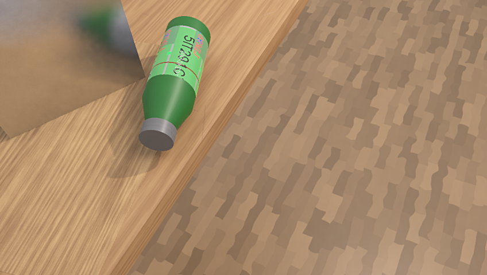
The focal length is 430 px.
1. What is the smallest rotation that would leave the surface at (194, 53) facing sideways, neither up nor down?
42°
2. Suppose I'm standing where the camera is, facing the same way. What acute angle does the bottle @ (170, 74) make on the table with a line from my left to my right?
83°
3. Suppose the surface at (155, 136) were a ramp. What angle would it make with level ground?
90°
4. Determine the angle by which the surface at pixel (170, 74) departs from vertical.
81°
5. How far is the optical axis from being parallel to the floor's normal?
37°
